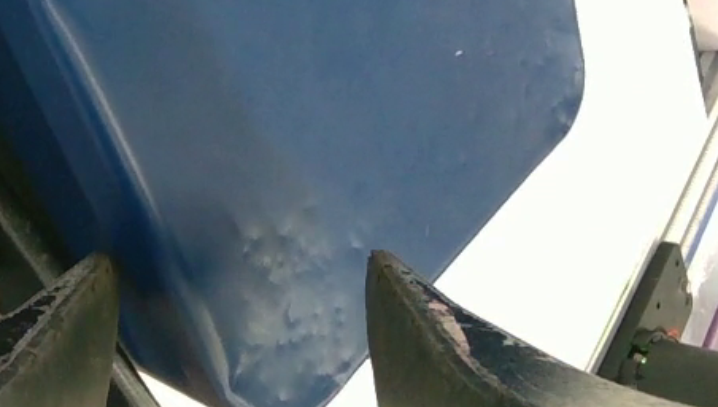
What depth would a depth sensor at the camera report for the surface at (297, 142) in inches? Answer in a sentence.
It's roughly 6.1 inches from the lens.
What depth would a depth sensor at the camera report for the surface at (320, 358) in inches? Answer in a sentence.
It's roughly 6.5 inches from the lens.
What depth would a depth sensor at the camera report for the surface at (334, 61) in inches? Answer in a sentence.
It's roughly 6.3 inches from the lens.
